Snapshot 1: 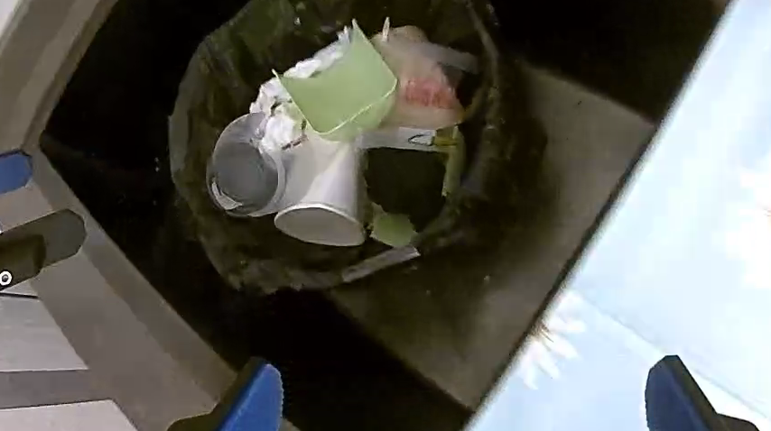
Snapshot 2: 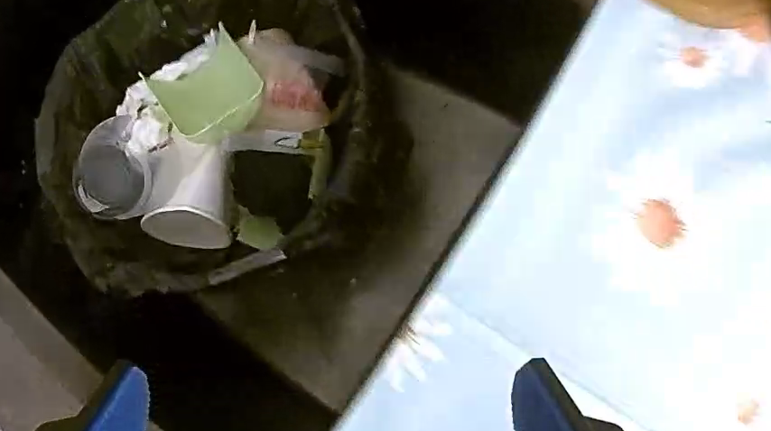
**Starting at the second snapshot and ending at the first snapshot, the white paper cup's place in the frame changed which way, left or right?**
right

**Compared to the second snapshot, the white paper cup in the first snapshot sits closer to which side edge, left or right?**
right

